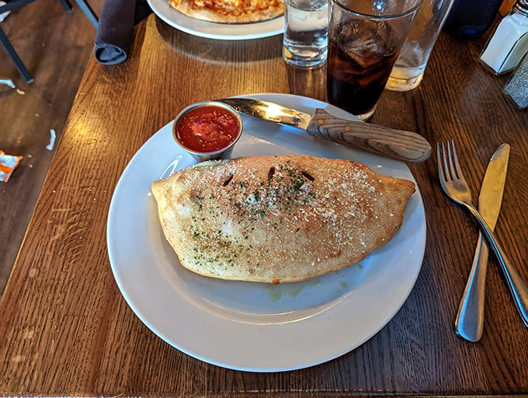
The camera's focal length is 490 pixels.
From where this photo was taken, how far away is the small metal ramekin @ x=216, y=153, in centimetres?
48
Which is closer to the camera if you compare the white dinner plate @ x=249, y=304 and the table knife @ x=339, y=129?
white dinner plate
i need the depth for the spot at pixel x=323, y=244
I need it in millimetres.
431
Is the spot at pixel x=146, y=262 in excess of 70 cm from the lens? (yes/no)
No
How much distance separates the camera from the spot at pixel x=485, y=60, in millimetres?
595
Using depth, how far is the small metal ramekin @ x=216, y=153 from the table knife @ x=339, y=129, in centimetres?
13
